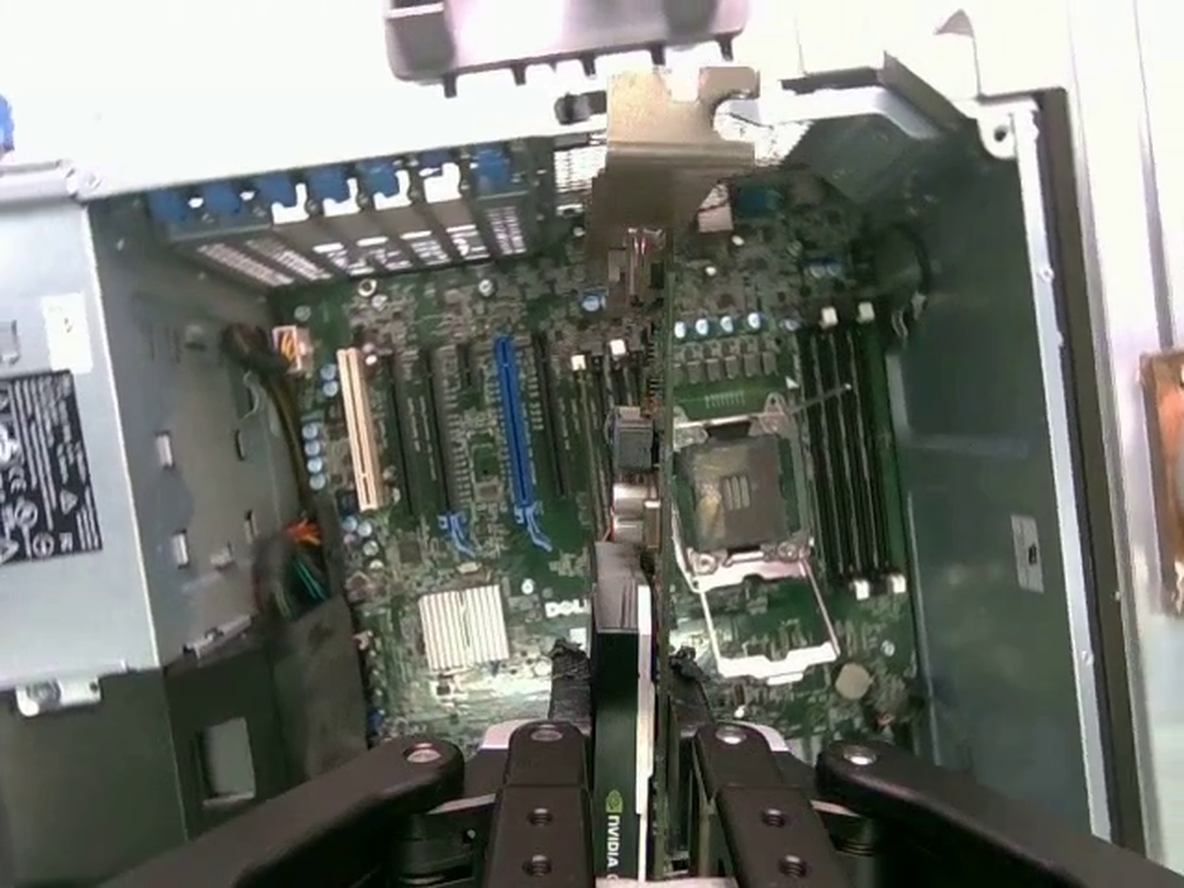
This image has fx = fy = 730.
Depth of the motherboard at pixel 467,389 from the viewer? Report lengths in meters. 0.395 meters
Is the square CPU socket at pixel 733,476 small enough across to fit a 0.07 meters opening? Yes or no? yes
